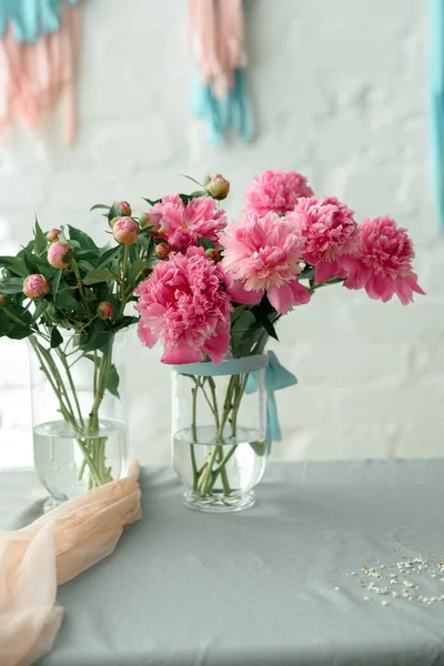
In this picture, how far from the camera is the blue ribbon bow (meters)?
1.8
distance from camera to the vase rim at (224, 366) (meters)?
1.7
What's the distance from my viewpoint to the bouquet of pink peonies at (245, 306) (meters)?
1.6
Estimate the true distance between the round glass vase at (77, 416) and the pink peony flower at (185, 309). Use meters.
0.3
